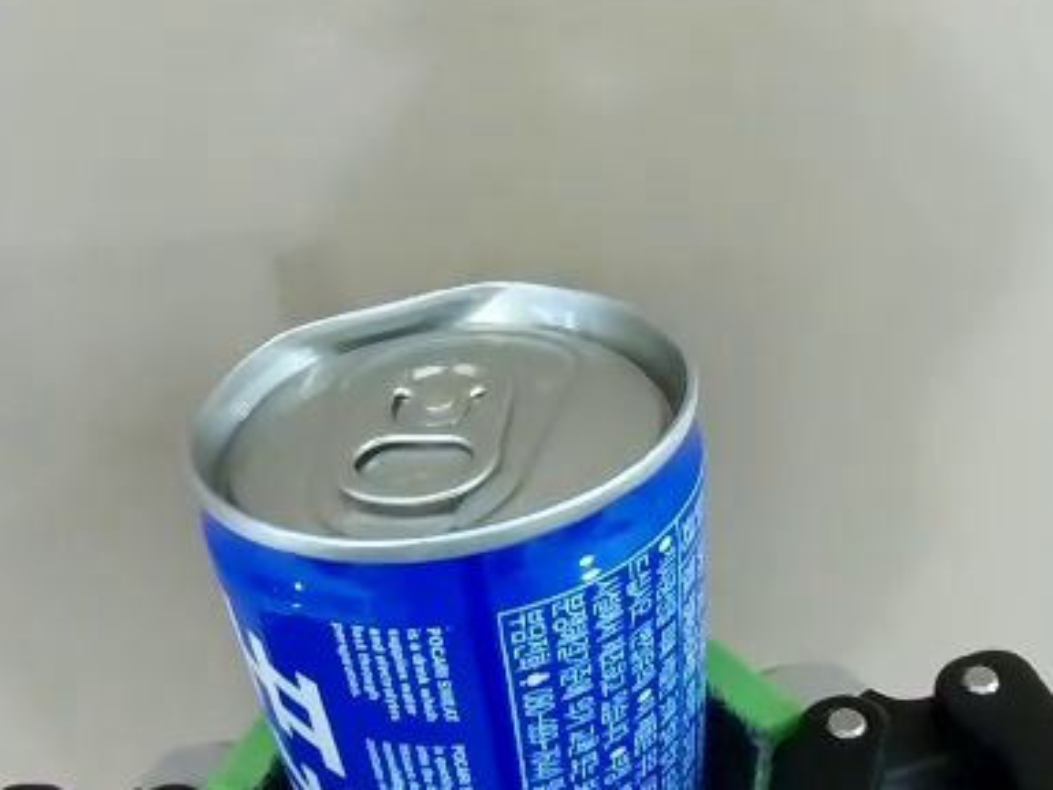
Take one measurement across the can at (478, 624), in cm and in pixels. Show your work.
Real span: about 4.9 cm
Edge pixels: (241, 646), (704, 605)
Span in pixels = sqrt((704 - 241)^2 + (646 - 605)^2) = 465 px
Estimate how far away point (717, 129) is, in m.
0.133
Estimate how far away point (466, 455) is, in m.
0.095
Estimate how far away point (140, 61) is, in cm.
12.6
